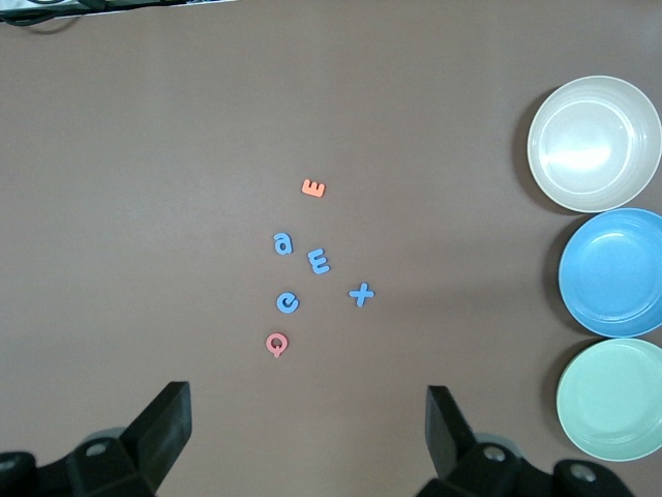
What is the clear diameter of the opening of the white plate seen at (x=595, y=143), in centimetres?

18.4

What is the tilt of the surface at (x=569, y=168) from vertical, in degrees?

89

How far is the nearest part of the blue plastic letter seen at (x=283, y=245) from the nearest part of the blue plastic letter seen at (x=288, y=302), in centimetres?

6.2

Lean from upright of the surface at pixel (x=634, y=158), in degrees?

67

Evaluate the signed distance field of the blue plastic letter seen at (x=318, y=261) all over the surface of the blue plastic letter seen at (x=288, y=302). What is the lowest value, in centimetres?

4.9

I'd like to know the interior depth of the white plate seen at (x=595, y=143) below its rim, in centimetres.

1.8

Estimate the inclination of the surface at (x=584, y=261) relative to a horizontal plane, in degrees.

9

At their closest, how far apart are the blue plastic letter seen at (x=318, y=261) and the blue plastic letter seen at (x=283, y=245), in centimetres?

2.7

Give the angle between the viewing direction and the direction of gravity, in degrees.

4

